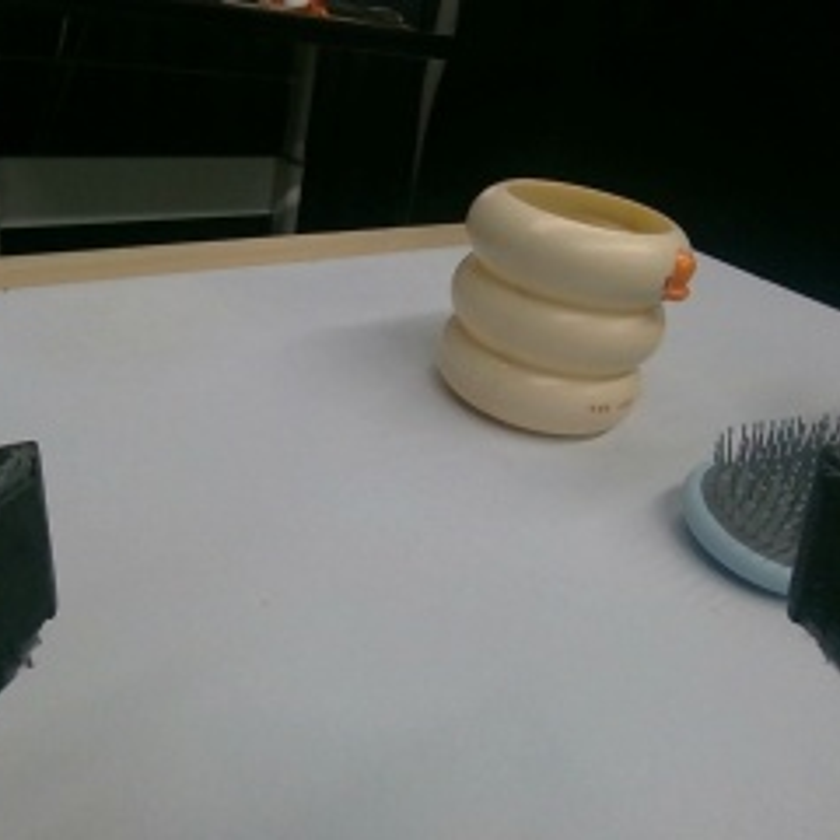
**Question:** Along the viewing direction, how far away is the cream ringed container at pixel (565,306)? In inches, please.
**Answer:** 12.9

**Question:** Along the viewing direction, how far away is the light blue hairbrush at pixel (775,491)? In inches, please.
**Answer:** 12.2

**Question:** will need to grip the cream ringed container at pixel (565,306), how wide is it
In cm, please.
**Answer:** 9.7

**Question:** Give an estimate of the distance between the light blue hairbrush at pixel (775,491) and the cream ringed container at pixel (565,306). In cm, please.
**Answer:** 11.5

